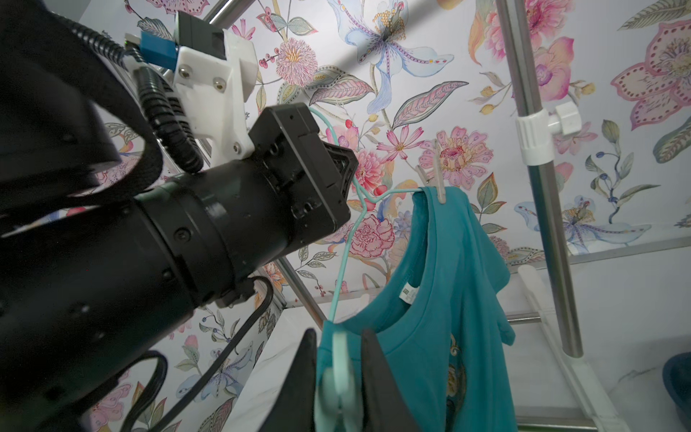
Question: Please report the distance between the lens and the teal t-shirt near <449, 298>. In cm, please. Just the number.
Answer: 22.2

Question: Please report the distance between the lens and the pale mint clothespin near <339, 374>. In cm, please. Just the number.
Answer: 7.7

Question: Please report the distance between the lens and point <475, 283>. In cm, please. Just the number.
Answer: 26.2

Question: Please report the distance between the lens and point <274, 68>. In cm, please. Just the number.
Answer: 56.2

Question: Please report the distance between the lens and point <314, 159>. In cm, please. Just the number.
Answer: 11.7

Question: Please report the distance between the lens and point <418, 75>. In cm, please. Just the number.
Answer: 49.5

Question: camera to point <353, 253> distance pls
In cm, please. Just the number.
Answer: 74.7

